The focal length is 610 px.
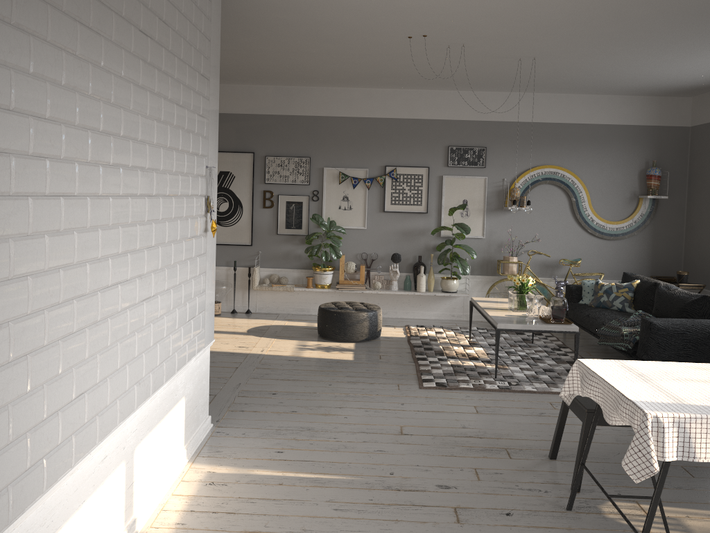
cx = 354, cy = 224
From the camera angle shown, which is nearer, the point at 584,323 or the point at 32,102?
the point at 32,102

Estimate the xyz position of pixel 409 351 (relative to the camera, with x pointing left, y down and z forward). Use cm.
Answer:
(-56, 131, 636)

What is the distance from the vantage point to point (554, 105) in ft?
26.1

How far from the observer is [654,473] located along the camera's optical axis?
233 cm

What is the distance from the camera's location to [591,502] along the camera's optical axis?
129 inches

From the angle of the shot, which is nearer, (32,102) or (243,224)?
(32,102)

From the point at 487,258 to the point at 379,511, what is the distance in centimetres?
532

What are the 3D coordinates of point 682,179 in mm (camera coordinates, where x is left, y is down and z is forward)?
(-4253, -585, 7964)

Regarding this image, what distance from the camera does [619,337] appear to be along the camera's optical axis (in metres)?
5.70

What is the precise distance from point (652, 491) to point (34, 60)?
3.65 metres

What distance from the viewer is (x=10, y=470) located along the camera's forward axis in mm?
1779

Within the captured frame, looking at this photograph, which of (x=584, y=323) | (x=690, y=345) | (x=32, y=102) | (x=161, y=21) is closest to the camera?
(x=32, y=102)

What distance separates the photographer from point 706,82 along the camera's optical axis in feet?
22.7

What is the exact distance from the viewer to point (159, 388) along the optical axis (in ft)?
10.1

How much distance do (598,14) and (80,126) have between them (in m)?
3.90

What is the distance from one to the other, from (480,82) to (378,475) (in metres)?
5.19

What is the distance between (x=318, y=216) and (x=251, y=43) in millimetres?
2550

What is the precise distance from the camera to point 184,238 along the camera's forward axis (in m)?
3.40

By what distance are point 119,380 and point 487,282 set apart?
6.17 meters

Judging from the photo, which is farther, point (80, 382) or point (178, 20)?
point (178, 20)

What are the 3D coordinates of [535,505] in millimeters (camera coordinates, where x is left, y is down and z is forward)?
(-947, 1471, 3215)

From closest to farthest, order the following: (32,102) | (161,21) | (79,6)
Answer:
(32,102)
(79,6)
(161,21)

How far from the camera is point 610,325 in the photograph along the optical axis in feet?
20.0
